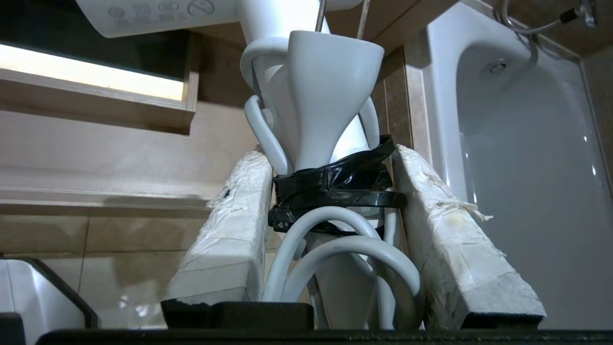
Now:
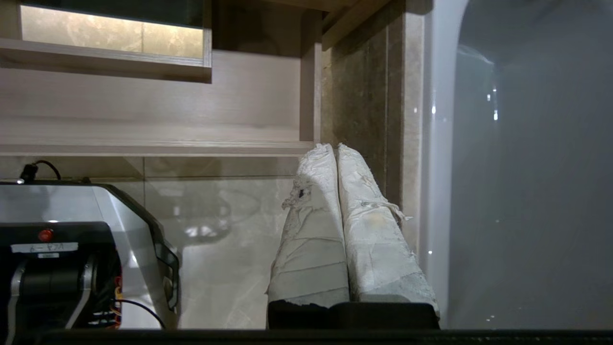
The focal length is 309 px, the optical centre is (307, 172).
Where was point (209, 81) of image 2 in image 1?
[186, 133]
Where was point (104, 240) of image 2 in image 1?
[6, 343]
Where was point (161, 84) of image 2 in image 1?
[129, 132]
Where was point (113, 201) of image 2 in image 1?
[36, 281]
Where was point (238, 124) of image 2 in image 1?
[217, 183]
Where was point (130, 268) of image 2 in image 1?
out of view
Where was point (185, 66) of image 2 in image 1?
[164, 107]
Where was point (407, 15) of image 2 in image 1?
[407, 67]
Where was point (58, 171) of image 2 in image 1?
out of view
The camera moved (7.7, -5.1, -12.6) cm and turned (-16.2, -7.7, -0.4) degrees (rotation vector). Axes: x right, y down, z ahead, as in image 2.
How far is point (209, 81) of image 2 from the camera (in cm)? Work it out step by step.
Same point in image 1: (186, 133)
Lens distortion: small
Corrected for the turn = (186, 133) rotated by (16.2, 7.7, 0.4) degrees = (225, 41)
Parallax in y = 41 - 81 = -40 px
Pixels from centre = 41 - 172 = -131 px
Depth = (focal length * move down - pixels from centre * move ahead) / parallax = (309 * (-5.1) - (-131) * (-12.6)) / (-40) = (-1575.9 - 1650.6) / (-40) = -3226.5 / (-40) = 80.7 cm
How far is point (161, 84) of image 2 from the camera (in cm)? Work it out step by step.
Same point in image 1: (129, 132)
Lens distortion: small
Corrected for the turn = (129, 132) rotated by (16.2, 7.7, 0.4) degrees = (170, 42)
Parallax in y = 42 - 84 = -42 px
Pixels from centre = 42 - 172 = -130 px
Depth = (focal length * move down - pixels from centre * move ahead) / parallax = (309 * (-5.1) - (-130) * (-12.6)) / (-42) = (-1575.9 - 1638) / (-42) = -3213.9 / (-42) = 76.5 cm
